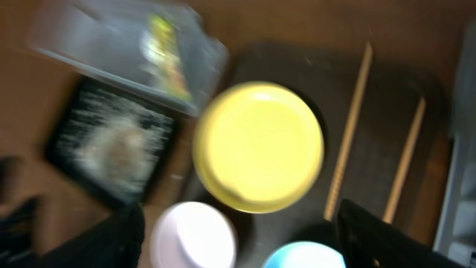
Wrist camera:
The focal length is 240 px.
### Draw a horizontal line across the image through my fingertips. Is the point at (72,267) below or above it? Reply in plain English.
In the image, the point at (72,267) is below the fingertips.

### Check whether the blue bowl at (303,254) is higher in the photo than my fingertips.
No.

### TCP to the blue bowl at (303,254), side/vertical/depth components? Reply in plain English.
8.2cm right, 18.9cm down and 13.7cm forward in the gripper frame.

